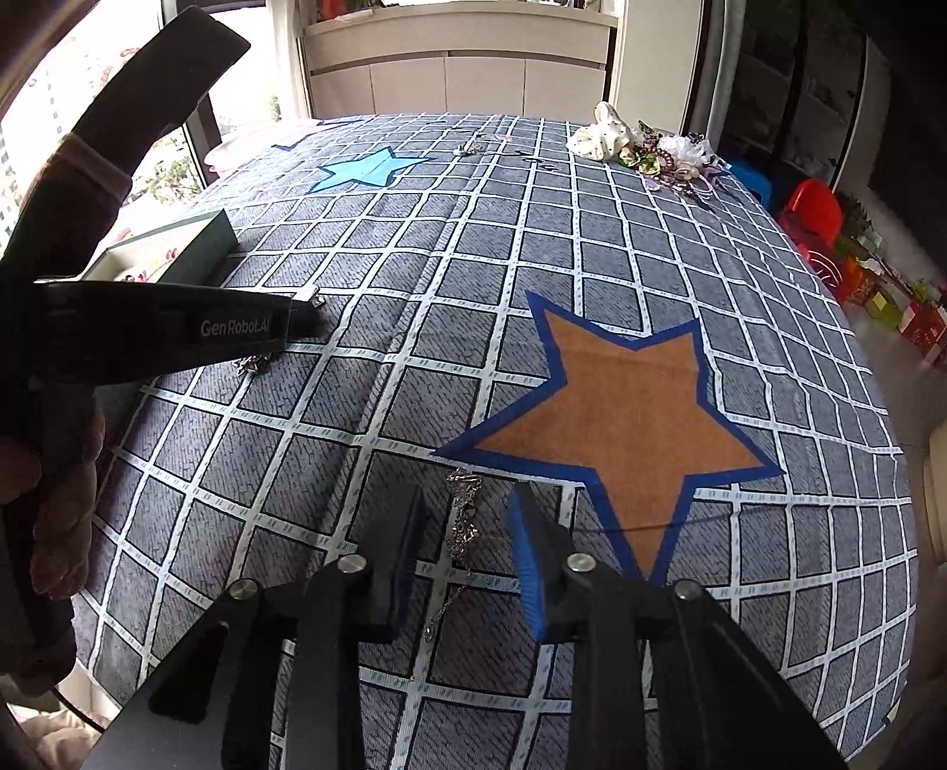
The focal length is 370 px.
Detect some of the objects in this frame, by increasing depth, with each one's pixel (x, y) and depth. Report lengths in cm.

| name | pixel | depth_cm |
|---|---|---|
| silver chain necklace | [463, 485] | 13.2 |
| brown star cutout | [634, 416] | 14.7 |
| green box | [202, 241] | 19.7 |
| light blue star cutout | [378, 169] | 30.2 |
| white fabric flower | [682, 149] | 30.3 |
| white fabric flower | [604, 139] | 30.4 |

